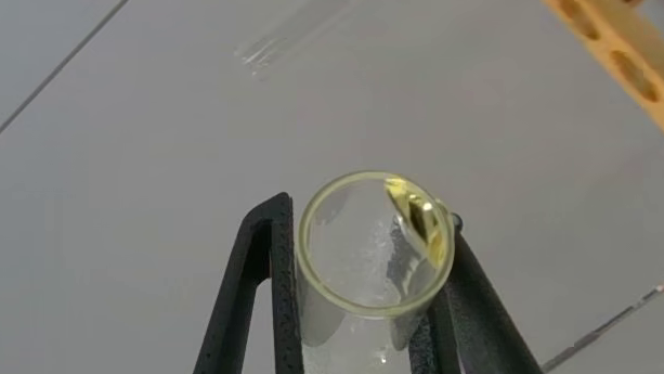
What distance is the wooden rack from the camera at? 227 millimeters
